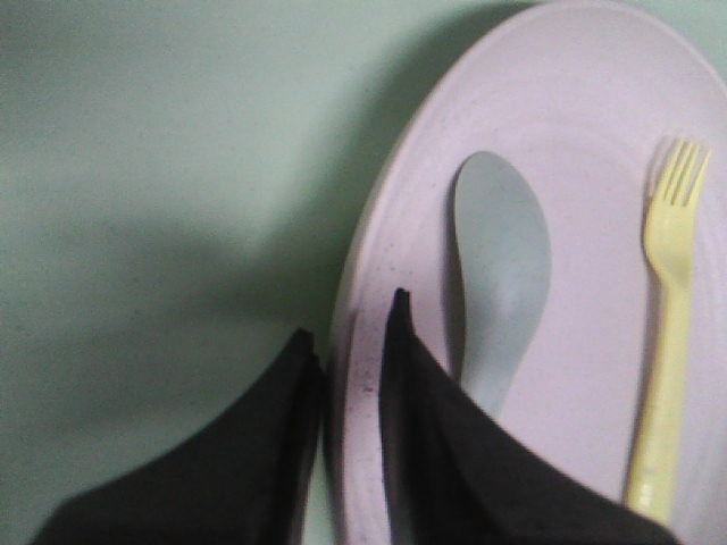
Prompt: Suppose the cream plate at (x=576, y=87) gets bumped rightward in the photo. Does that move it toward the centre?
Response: no

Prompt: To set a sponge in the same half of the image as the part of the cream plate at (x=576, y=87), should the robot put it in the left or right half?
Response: right

